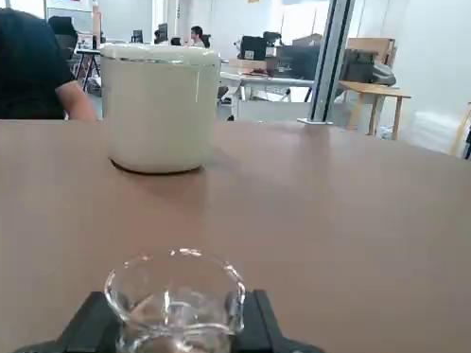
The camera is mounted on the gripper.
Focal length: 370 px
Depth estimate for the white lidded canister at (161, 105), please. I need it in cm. 38.7 centimeters
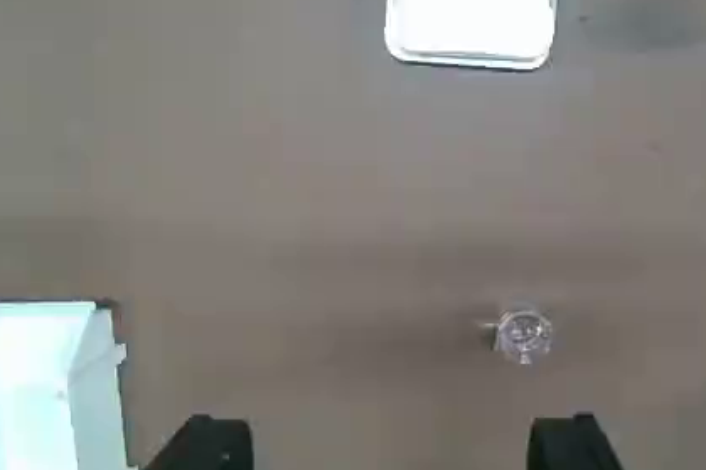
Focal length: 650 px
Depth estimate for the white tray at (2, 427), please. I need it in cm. 66.3 centimeters
